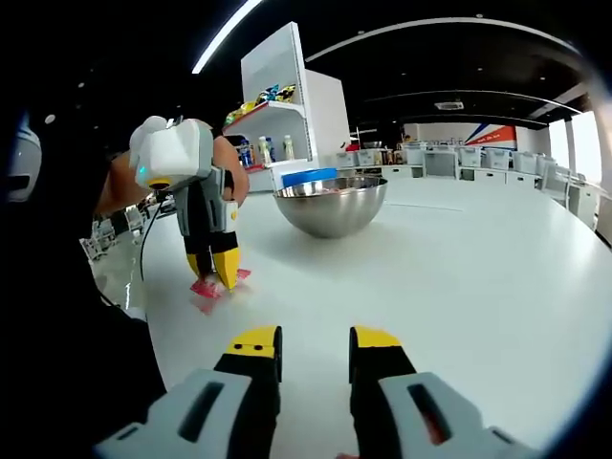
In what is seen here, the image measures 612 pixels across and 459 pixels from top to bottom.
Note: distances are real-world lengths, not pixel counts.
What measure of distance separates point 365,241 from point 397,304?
0.16m

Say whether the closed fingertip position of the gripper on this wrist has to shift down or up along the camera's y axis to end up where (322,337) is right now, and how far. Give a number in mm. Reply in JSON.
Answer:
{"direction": "down", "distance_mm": 33}

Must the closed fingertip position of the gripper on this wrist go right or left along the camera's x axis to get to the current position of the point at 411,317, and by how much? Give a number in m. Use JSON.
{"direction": "right", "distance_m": 0.074}

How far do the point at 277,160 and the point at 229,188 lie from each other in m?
1.27

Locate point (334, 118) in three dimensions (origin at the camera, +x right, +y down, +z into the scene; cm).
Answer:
(33.1, -191.6, 305.8)

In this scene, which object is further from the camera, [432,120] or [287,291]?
[432,120]

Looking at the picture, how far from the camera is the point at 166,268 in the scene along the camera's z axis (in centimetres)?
32.1

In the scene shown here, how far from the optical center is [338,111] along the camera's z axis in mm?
3116

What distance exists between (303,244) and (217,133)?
225 millimetres

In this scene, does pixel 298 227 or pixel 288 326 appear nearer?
pixel 288 326

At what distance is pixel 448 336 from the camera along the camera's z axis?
118 millimetres

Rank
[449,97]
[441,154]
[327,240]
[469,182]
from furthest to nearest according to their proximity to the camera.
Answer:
[449,97] → [441,154] → [469,182] → [327,240]

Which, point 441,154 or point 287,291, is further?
point 441,154

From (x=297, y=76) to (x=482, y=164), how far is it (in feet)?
6.70

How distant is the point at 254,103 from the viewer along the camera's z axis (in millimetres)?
1125

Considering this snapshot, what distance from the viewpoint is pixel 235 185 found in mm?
221

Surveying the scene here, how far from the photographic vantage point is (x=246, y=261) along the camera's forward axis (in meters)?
0.31

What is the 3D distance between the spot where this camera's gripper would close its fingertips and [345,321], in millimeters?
48

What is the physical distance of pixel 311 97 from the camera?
2.64m

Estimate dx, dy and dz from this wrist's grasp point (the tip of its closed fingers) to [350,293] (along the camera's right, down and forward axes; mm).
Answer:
(26, 11, 75)

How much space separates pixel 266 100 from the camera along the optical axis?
0.99m

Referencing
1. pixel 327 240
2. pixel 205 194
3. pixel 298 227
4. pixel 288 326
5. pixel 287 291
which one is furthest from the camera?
pixel 327 240

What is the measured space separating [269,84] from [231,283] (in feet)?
5.29

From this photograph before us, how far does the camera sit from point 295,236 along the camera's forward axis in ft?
1.28

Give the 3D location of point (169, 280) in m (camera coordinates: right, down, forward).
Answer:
(-0.246, 0.086, 0.270)

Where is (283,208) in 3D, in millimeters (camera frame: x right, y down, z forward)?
(-48, -33, 309)

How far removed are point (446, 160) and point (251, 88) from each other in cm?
210.1
